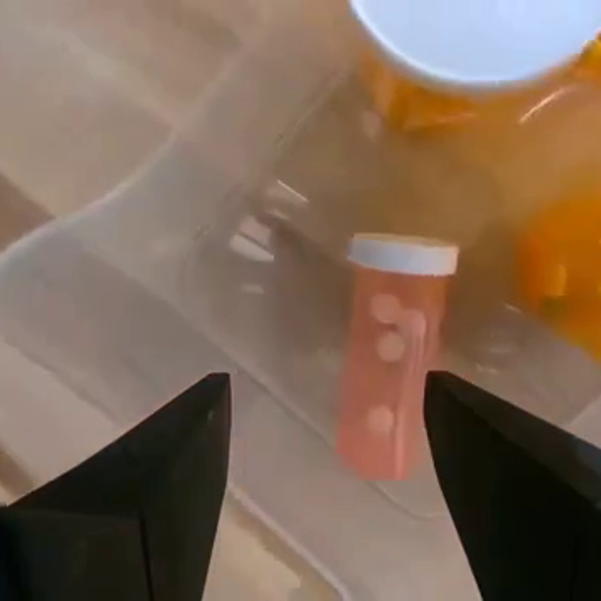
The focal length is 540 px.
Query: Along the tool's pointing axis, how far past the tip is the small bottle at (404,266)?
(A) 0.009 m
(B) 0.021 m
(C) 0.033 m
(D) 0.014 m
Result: C
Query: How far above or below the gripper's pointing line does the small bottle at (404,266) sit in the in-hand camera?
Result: 0.016 m up.
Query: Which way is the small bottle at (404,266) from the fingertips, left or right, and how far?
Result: 0.019 m right.
